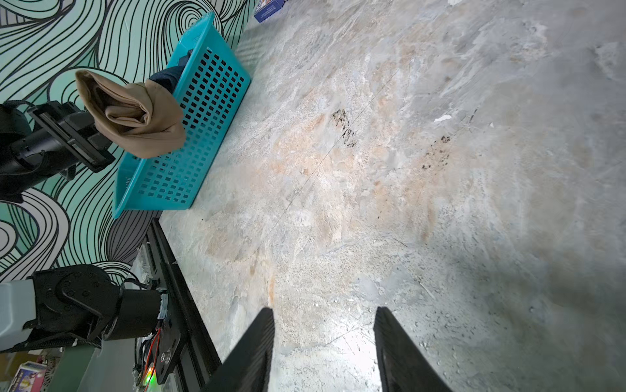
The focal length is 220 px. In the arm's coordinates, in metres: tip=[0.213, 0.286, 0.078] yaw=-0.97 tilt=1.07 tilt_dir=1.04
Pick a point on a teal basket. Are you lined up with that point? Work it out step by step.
Teal basket: at (157, 184)
Going straight down, the gripper lands at: (387, 317)
Error right in the picture ≈ -0.346 m
Error up in the picture ≈ 0.178 m
Picture right, in the arm's axes = (cos(yaw), sin(yaw)) = (cos(-0.97), sin(-0.97)) = (0.565, -0.825)
Picture up, in the arm's axes = (-sin(yaw), cos(yaw)) = (0.825, 0.565)
Move = error right × picture right + error up × picture up = -0.346 × (0.565, -0.825) + 0.178 × (0.825, 0.565) = (-0.049, 0.386) m
Goal = tip + move = (0.213, 0.286) + (-0.049, 0.386) = (0.164, 0.672) m
Distance to move = √((-0.049)² + 0.386²) = 0.389 m
Lined up (within 0.02 m)? 0.389 ≥ 0.02, so no
